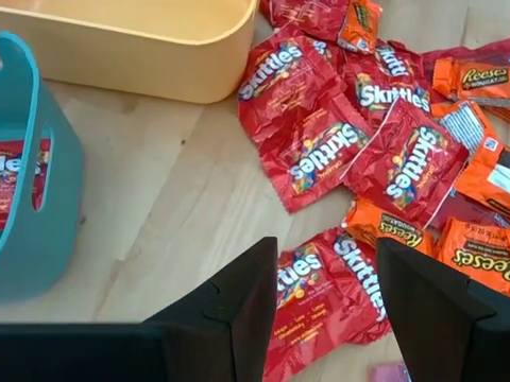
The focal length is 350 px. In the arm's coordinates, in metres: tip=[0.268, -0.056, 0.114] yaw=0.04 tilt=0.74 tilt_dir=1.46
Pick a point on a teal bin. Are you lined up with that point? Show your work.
Teal bin: pixel (13, 260)
Going straight down, the gripper lands at: (294, 292)
Error right in the image ≈ -0.131 m
Error up in the image ≈ 0.006 m
Image right, in the arm's axes = (cos(yaw), sin(yaw)) = (cos(0.04), sin(0.04)) = (0.999, 0.040)
Image up, in the arm's axes = (-sin(yaw), cos(yaw)) = (-0.040, 0.999)
Move = error right × image right + error up × image up = -0.131 × (0.999, 0.040) + 0.006 × (-0.040, 0.999) = (-0.131, 0.001) m
New position = tip + move = (0.268, -0.056) + (-0.131, 0.001) = (0.137, -0.055) m
Length of the move = √((-0.131)² + 0.001²) = 0.131 m
Lined up (within 0.02 m)? 0.131 ≥ 0.02, so no
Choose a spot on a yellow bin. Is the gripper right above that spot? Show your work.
Yellow bin: pixel (159, 48)
Going straight down, the gripper lands at: (294, 292)
Error right in the image ≈ -0.084 m
Error up in the image ≈ 0.127 m
Image right, in the arm's axes = (cos(yaw), sin(yaw)) = (cos(0.04), sin(0.04)) = (0.999, 0.040)
Image up, in the arm's axes = (-sin(yaw), cos(yaw)) = (-0.040, 0.999)
Move = error right × image right + error up × image up = -0.084 × (0.999, 0.040) + 0.127 × (-0.040, 0.999) = (-0.089, 0.124) m
New position = tip + move = (0.268, -0.056) + (-0.089, 0.124) = (0.179, 0.068) m
Length of the move = √((-0.089)² + 0.124²) = 0.153 m
Lined up (within 0.02 m)? 0.153 ≥ 0.02, so no
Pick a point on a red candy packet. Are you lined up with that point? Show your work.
Red candy packet: pixel (405, 171)
Going straight down, the gripper lands at: (294, 292)
Error right in the image ≈ 0.076 m
Error up in the image ≈ 0.082 m
Image right, in the arm's axes = (cos(yaw), sin(yaw)) = (cos(0.04), sin(0.04)) = (0.999, 0.040)
Image up, in the arm's axes = (-sin(yaw), cos(yaw)) = (-0.040, 0.999)
Move = error right × image right + error up × image up = 0.076 × (0.999, 0.040) + 0.082 × (-0.040, 0.999) = (0.073, 0.085) m
New position = tip + move = (0.268, -0.056) + (0.073, 0.085) = (0.341, 0.029) m
Length of the move = √(0.073² + 0.085²) = 0.112 m
Lined up (within 0.02 m)? 0.112 ≥ 0.02, so no
